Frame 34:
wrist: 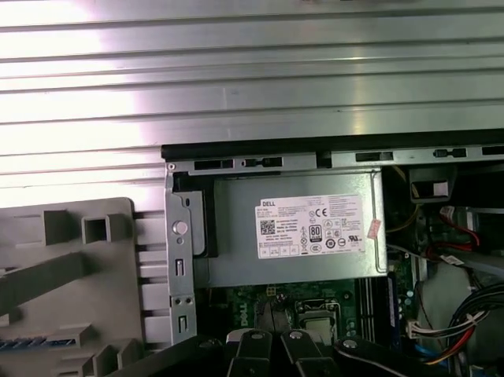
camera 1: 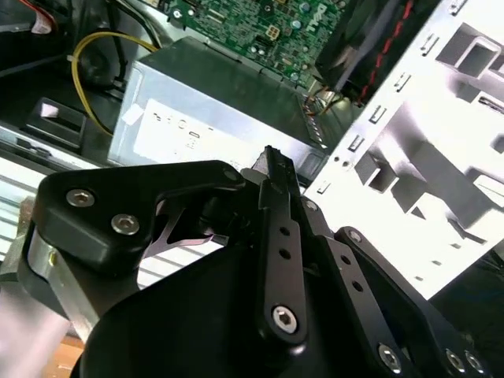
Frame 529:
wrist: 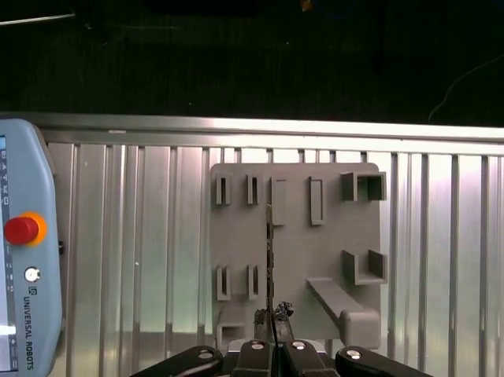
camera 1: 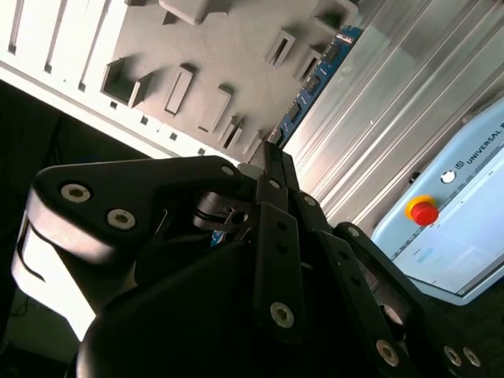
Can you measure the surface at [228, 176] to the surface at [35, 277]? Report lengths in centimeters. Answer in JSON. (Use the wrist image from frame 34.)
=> {"answer_cm": 21}
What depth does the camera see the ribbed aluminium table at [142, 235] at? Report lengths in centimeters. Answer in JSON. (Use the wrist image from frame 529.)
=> {"answer_cm": 38}
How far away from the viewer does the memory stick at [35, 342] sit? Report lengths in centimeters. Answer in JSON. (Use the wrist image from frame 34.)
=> {"answer_cm": 35}
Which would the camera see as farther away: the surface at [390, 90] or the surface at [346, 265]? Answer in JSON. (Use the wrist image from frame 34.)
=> {"answer": "surface at [390, 90]"}
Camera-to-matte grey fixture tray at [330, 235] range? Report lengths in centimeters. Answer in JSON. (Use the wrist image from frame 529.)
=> {"answer_cm": 38}
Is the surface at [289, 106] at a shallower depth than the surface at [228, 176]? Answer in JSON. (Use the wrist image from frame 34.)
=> {"answer": false}
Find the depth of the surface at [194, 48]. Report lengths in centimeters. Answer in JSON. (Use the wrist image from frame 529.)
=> {"answer_cm": 116}
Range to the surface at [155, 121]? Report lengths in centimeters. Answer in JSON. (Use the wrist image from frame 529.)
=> {"answer_cm": 38}
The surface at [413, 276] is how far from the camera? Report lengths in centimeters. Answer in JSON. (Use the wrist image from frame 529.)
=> {"answer_cm": 39}
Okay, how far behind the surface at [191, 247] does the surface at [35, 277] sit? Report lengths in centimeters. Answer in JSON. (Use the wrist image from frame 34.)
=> {"answer_cm": 7}
